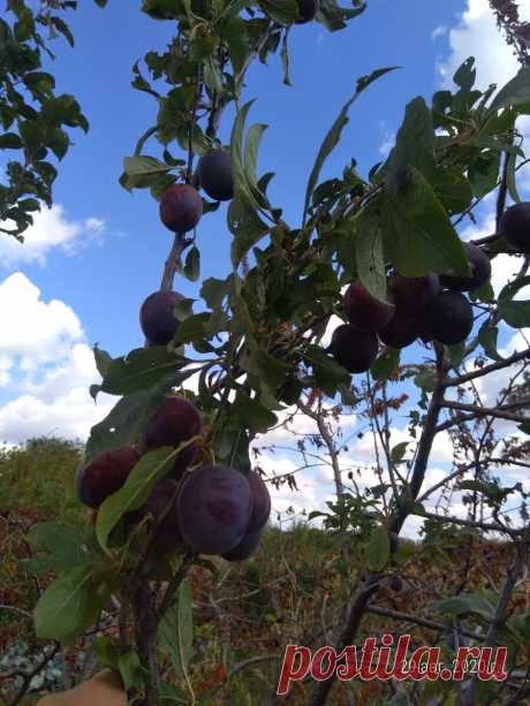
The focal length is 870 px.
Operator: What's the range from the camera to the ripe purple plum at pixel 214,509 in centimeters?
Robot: around 38.8 cm
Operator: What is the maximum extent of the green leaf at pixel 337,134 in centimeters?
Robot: around 7.9 cm
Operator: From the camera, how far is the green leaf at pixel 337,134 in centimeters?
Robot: around 40.0 cm
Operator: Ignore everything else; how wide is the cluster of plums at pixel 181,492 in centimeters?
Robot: around 8.7 cm
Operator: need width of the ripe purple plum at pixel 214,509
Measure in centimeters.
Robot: around 3.4 cm
